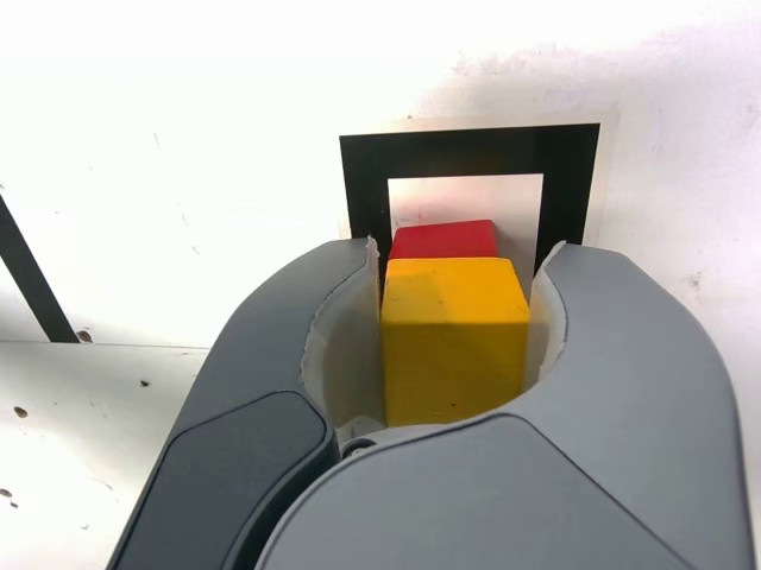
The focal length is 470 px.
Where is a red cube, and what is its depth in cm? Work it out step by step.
Position in the image: (442, 241)
Edges: (393, 240), (495, 238)
Size in the image = √((495 − 393)² + (240 − 238)²) = 102 px
Physical size ≈ 4.0 cm
Distance = focal length × physical size / size in the image = 470 × 4.0 / 102 = 18.4 cm
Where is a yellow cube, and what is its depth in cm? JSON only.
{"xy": [454, 339], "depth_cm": 12.1}
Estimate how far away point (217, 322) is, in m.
0.243
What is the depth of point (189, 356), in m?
0.259
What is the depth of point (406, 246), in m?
0.181
